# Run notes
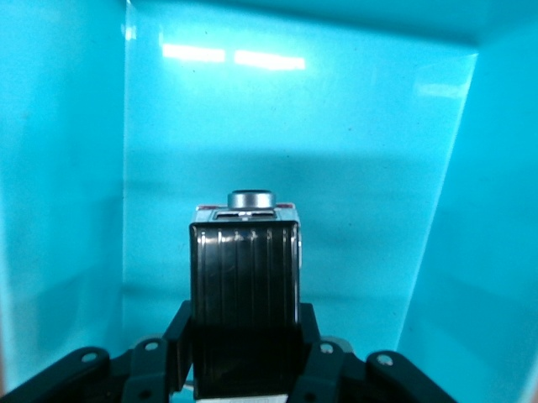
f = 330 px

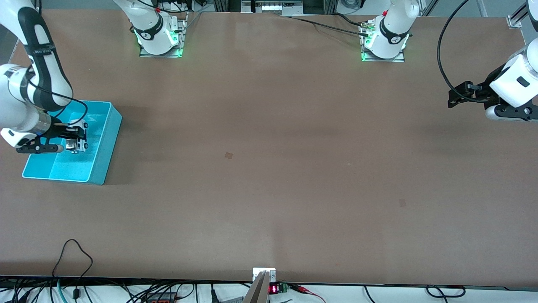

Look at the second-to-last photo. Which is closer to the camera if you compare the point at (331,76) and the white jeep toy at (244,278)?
white jeep toy at (244,278)
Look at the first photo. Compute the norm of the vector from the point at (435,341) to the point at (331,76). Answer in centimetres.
18.6
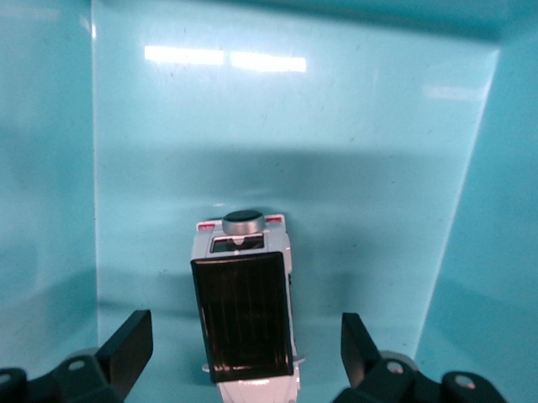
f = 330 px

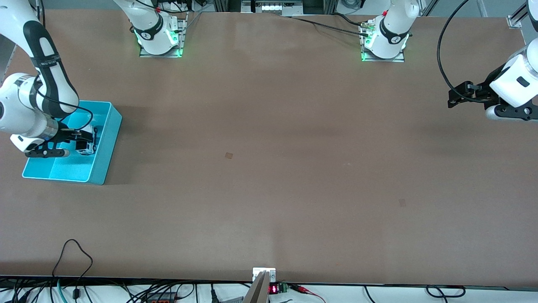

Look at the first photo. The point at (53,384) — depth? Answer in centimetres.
9.6
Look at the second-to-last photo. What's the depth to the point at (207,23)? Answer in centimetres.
16.7
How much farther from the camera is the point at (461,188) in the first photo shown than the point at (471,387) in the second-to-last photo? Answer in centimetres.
11.4
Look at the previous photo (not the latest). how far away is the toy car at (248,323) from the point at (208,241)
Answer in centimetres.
4.5
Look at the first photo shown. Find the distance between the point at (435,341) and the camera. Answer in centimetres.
21.3
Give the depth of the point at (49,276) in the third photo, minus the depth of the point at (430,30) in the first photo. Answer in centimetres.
-2.5
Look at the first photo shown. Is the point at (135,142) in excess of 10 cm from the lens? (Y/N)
Y
